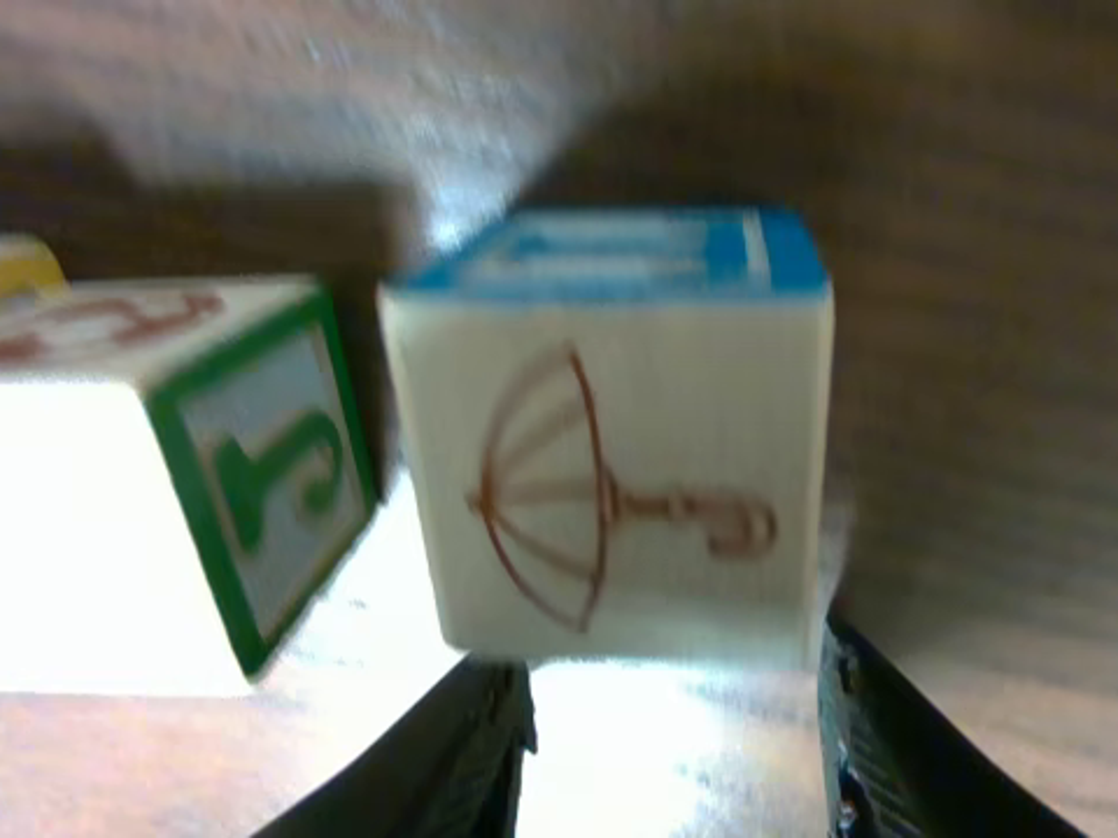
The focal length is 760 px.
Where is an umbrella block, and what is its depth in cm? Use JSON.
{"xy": [609, 338], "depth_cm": 4.9}
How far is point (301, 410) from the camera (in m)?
0.074
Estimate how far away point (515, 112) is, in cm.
7.0
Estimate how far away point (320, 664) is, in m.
0.102
